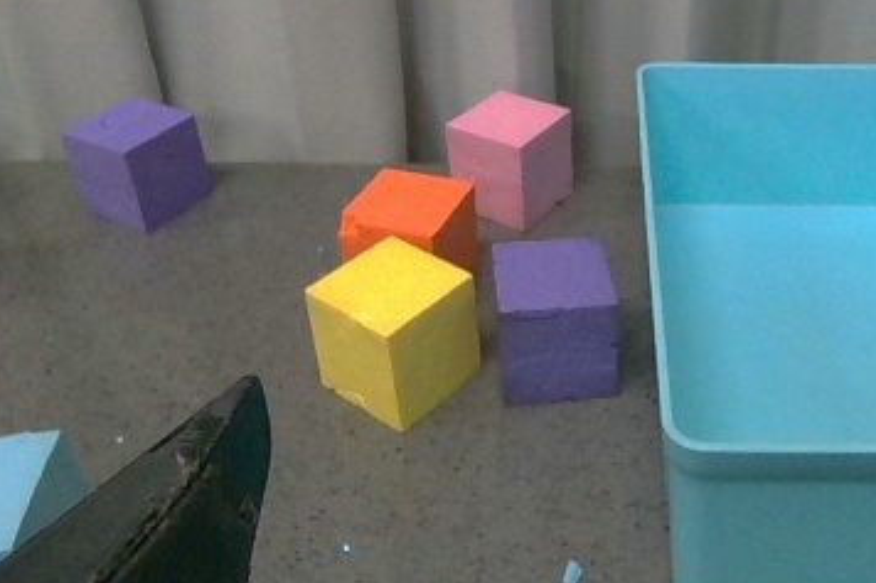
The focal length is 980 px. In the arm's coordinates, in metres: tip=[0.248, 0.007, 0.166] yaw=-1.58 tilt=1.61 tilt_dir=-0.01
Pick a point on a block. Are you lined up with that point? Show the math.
Block: at (392, 318)
Going straight down, the gripper lands: below the image
Error right in the image ≈ -0.096 m
Error up in the image ≈ 0.291 m
Image right, in the arm's axes = (cos(yaw), sin(yaw)) = (cos(-1.58), sin(-1.58)) = (-0.009, -1.000)
Image up, in the arm's axes = (-sin(yaw), cos(yaw)) = (1.000, -0.009)
Move = error right × image right + error up × image up = -0.096 × (-0.009, -1.000) + 0.291 × (1.000, -0.009) = (0.292, 0.093) m
Target = tip + move = (0.248, 0.007) + (0.292, 0.093) = (0.540, 0.100) m
Length of the move = √(0.292² + 0.093²) = 0.306 m
Lined up (within 0.02 m)? 0.306 ≥ 0.02, so no
